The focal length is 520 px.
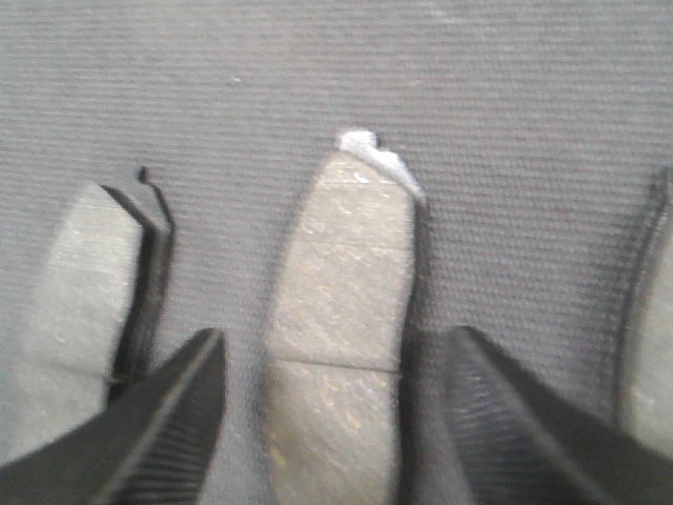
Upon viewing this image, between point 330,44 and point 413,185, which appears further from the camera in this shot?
point 330,44

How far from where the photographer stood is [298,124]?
0.16 metres

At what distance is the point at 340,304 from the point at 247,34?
0.307ft

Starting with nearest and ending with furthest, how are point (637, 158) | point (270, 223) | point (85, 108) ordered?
point (637, 158) < point (270, 223) < point (85, 108)

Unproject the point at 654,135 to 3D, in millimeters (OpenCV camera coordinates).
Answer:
(80, -25, 131)

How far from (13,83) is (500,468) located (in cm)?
20.4

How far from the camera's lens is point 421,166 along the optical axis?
147 mm

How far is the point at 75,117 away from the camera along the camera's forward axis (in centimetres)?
18.3

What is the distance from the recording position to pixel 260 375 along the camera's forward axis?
0.507ft

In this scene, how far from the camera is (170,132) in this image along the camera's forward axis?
0.17 meters

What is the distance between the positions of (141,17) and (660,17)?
158 millimetres

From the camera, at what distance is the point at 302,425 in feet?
0.43

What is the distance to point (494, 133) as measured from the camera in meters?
0.14

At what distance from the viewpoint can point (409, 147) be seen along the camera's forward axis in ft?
0.49

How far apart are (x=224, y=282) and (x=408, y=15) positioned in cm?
9.7

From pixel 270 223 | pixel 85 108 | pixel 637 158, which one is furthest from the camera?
pixel 85 108

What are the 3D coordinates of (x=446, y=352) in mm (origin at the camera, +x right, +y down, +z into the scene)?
(25, 27, 118)

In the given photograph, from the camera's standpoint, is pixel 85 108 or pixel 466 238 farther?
pixel 85 108

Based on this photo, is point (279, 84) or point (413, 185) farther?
point (279, 84)

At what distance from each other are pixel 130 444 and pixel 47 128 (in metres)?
0.15

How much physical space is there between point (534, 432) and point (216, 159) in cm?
12.4

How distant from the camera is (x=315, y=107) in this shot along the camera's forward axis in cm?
15.8

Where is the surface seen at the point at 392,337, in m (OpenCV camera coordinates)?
(0.014, 0.026, 0.131)
